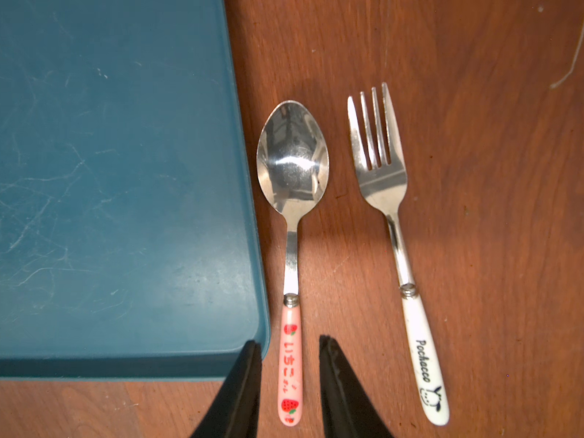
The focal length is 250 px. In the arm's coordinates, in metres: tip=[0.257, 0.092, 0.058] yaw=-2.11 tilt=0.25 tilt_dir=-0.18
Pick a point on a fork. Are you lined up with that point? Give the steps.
Fork: at (381, 180)
Spot straight below the gripper: (301, 296)
Offset right in the image ≈ 0.039 m
Offset up in the image ≈ 0.059 m
Image right, in the arm's axes = (cos(yaw), sin(yaw)) = (cos(-2.11), sin(-2.11)) = (-0.513, -0.858)
Image up, in the arm's axes = (-sin(yaw), cos(yaw)) = (0.858, -0.513)
Move = offset right · image right + offset up · image up = 0.039 · (-0.513, -0.858) + 0.059 · (0.858, -0.513) = (0.031, -0.064) m
Goal = tip + move = (0.257, 0.092) + (0.031, -0.064) = (0.288, 0.028) m
Length of the move = √(0.031² + (-0.064)²) = 0.071 m
Lined up (within 0.02 m)? 0.071 ≥ 0.02, so no
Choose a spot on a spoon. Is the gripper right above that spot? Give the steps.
Spoon: at (291, 154)
Spot straight below the gripper: (301, 296)
Offset right in the image ≈ -0.005 m
Offset up in the image ≈ 0.070 m
Image right, in the arm's axes = (cos(yaw), sin(yaw)) = (cos(-2.11), sin(-2.11)) = (-0.513, -0.858)
Image up, in the arm's axes = (-sin(yaw), cos(yaw)) = (0.858, -0.513)
Move = offset right · image right + offset up · image up = -0.005 · (-0.513, -0.858) + 0.070 · (0.858, -0.513) = (0.063, -0.032) m
Goal = tip + move = (0.257, 0.092) + (0.063, -0.032) = (0.320, 0.060) m
Length of the move = √(0.063² + (-0.032)²) = 0.071 m
Lined up (within 0.02 m)? 0.071 ≥ 0.02, so no
